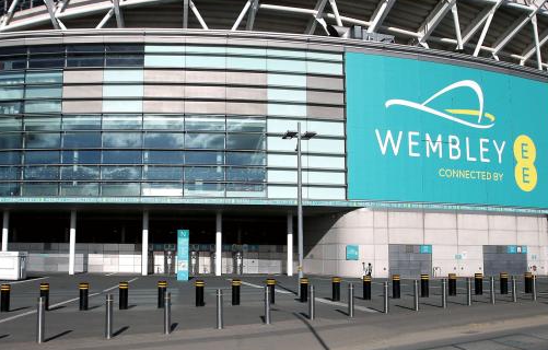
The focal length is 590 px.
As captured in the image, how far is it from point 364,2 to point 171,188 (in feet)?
68.9

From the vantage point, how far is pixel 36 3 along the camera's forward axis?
45612 mm

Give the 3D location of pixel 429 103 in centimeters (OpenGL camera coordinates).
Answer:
(1023, 478, -4053)

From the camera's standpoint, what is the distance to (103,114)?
3677cm

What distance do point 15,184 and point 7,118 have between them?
434cm

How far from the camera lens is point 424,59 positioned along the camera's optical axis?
4102cm

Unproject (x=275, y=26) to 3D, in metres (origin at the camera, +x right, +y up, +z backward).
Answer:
(0.01, 11.64, -46.71)

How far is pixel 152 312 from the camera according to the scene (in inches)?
685

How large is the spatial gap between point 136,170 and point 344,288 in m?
15.3

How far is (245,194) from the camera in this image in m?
37.2

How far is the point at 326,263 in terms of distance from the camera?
3984cm

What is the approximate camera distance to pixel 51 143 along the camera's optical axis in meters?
36.6

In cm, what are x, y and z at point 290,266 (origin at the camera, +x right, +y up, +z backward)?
(100, -595, -3907)

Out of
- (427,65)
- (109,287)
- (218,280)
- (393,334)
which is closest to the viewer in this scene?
(393,334)

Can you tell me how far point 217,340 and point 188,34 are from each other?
27.9 metres

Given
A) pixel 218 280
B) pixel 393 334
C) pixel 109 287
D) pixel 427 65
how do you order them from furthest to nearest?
pixel 427 65 > pixel 218 280 > pixel 109 287 > pixel 393 334

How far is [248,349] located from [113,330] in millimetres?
3832

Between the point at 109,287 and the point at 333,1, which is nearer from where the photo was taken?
the point at 109,287

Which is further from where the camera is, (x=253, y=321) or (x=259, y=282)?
(x=259, y=282)

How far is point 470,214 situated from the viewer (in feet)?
134

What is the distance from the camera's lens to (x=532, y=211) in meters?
44.0

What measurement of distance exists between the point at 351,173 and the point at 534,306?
18.9 meters

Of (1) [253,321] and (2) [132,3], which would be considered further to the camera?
(2) [132,3]
